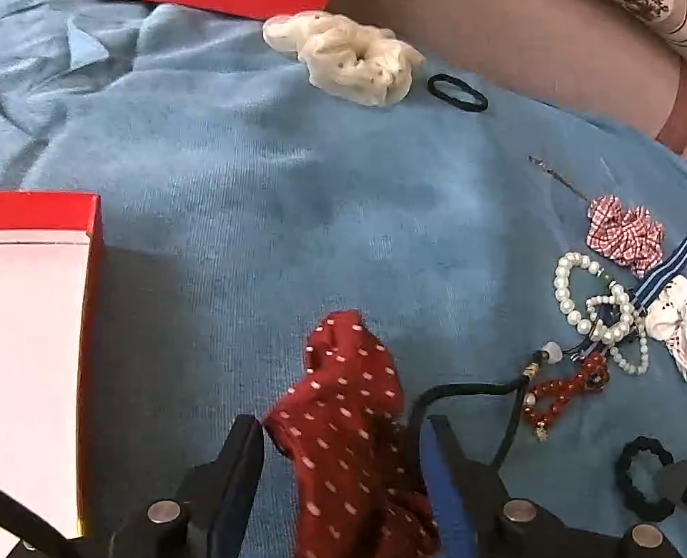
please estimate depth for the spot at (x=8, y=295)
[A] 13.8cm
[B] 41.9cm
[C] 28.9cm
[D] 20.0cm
[A]
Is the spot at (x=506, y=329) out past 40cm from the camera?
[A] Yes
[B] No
[B]
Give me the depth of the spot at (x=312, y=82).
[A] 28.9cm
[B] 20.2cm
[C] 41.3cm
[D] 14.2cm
[A]
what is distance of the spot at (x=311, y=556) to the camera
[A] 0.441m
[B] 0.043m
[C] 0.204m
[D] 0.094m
[D]
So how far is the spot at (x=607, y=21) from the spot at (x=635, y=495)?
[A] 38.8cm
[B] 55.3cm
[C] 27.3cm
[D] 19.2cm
[B]
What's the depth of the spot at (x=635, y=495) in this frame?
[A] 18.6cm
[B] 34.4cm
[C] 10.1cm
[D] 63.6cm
[A]
